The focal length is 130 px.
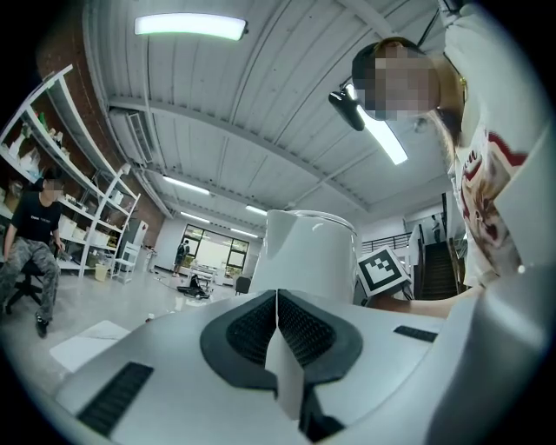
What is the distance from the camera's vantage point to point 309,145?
6.148 feet

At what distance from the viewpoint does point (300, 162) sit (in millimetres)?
2101

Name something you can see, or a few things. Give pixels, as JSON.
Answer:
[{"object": "seated person", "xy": [30, 239]}, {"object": "kettle", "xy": [309, 252]}]

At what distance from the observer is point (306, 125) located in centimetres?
157.7

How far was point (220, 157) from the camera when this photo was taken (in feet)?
7.745

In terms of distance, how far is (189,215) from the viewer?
15.542ft

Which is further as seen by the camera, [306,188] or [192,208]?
[192,208]

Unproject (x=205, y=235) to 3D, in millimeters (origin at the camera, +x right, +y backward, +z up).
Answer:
(-2967, -5067, -531)

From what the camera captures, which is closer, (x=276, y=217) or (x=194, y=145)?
(x=276, y=217)

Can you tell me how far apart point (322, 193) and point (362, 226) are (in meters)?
1.365

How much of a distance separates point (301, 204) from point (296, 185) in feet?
2.620

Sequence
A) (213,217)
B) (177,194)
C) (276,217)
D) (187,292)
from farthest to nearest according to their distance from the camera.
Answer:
(213,217) → (177,194) → (187,292) → (276,217)

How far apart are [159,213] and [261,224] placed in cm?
449.7

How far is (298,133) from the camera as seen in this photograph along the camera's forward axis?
1.715 m

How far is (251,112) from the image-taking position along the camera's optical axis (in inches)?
58.71

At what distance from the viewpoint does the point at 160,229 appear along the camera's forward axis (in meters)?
4.632

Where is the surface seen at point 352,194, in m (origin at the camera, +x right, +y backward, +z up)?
(1.704, -2.698, 0.636)

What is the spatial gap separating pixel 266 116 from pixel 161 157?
2.616 m
